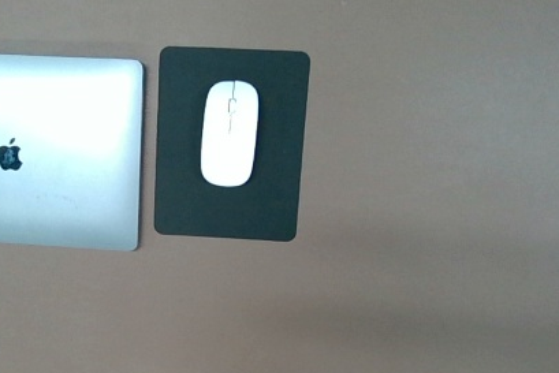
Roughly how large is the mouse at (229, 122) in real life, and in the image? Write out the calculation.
Physical span ≈ 11.3 cm
Edges: (225, 186), (233, 81)
Apparent span = √((233 − 225)² + (186 − 81)²) = 105 px
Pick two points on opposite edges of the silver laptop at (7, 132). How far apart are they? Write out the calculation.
Physical span ≈ 21.0 cm
Edges: (3, 240), (11, 55)
Apparent span = √((11 − 3)² + (240 − 55)²) = 185 px
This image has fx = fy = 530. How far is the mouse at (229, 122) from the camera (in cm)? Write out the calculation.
Depth = focal length × physical span ÷ apparent span = 530 × 11.3 ÷ 105 = 57.0 cm
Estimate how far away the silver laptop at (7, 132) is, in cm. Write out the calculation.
Depth = focal length × physical span ÷ apparent span = 530 × 21.0 ÷ 185 = 60.2 cm
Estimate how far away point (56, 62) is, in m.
0.580
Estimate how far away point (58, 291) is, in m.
0.638
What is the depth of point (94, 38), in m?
0.578
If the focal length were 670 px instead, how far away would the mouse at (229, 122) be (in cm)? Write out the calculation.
Depth = focal length × physical span ÷ apparent span = 670 × 11.3 ÷ 105 = 72.1 cm
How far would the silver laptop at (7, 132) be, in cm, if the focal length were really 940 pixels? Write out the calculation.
Depth = focal length × physical span ÷ apparent span = 940 × 21.0 ÷ 185 = 106.7 cm
